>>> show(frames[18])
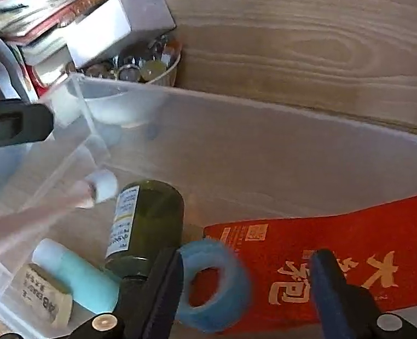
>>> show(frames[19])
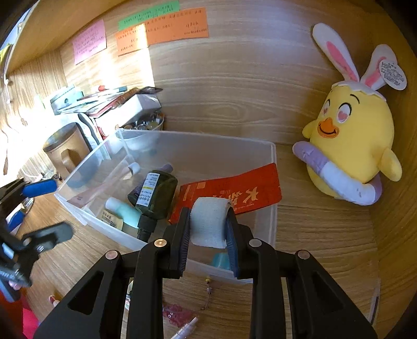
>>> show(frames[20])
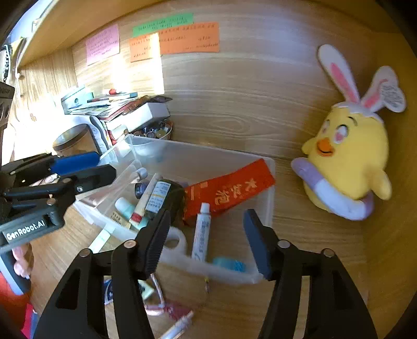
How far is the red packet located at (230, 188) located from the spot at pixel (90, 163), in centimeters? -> 17.3 cm
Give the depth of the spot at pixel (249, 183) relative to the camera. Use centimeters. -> 19.1 cm
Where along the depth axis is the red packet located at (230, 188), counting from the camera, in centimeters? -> 20.6 cm
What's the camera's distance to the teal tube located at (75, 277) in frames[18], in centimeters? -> 18.0 cm
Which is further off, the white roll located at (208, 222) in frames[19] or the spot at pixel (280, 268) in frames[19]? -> the white roll located at (208, 222) in frames[19]
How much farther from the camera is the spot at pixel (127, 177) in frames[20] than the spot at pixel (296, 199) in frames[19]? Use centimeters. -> 7.4 cm
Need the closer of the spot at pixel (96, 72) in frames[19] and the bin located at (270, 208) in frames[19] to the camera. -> the bin located at (270, 208) in frames[19]
